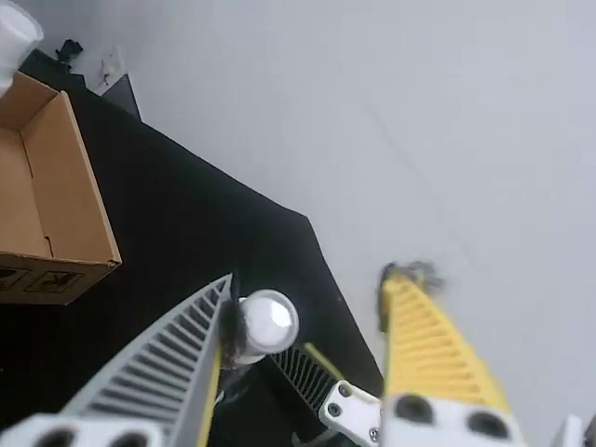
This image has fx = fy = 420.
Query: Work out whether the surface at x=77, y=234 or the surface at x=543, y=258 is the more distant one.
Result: the surface at x=543, y=258
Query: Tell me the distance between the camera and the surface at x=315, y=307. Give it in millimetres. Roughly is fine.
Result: about 625 millimeters
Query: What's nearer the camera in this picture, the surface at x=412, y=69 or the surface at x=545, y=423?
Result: the surface at x=545, y=423
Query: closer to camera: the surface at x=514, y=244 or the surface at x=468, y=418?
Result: the surface at x=468, y=418
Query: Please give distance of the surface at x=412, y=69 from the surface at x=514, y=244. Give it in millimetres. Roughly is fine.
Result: about 368 millimeters
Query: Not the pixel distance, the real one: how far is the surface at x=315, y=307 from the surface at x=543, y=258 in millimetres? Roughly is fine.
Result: about 351 millimeters
